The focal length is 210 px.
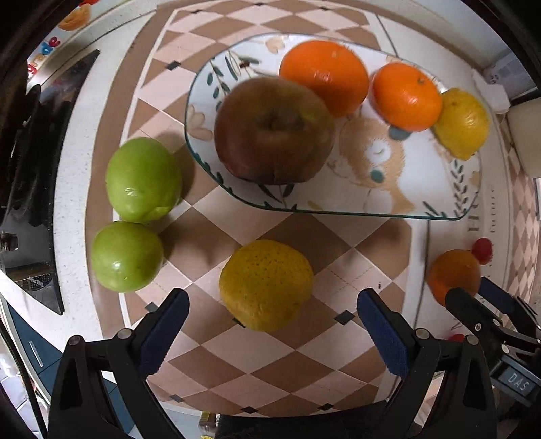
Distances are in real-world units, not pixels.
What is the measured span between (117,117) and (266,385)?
0.305 metres

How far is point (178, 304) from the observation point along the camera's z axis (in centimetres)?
9.2

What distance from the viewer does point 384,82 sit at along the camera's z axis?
0.342 ft

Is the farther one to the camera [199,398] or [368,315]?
[199,398]

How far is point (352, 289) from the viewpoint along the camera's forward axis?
6.05 inches

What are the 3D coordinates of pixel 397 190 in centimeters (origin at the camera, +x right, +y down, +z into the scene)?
(9.8, -3.0, 13.9)

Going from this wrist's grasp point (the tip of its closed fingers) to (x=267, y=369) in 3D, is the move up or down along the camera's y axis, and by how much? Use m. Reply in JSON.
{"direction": "down", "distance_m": 0.091}

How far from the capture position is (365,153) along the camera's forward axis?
5.60 inches

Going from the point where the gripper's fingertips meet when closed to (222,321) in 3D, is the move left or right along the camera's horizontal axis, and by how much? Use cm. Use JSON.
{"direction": "left", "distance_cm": 4.0}

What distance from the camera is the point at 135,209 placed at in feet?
0.352

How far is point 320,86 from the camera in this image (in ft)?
0.325

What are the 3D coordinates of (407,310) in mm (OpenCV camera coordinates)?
(129, 77, 156)

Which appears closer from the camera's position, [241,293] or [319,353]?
[241,293]

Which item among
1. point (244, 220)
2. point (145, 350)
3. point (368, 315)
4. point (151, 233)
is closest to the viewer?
point (145, 350)

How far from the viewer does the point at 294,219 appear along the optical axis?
15.1cm

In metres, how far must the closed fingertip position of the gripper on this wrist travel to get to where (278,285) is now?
0.029

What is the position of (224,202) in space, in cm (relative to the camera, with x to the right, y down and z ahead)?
(-3.6, -2.0, 15.0)

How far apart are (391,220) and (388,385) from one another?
19.1 cm

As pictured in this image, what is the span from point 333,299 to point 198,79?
20.1 cm

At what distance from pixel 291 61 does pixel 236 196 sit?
9.3 cm

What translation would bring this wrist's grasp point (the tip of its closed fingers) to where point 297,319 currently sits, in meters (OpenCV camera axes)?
(0.021, 0.037, 0.024)

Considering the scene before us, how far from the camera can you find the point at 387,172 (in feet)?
0.467

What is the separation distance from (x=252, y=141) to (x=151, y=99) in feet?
0.487

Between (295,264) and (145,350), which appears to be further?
(295,264)

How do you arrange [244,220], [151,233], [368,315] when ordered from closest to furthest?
[368,315] → [151,233] → [244,220]

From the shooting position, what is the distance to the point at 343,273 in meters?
0.153

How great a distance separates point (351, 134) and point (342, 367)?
20.7 cm
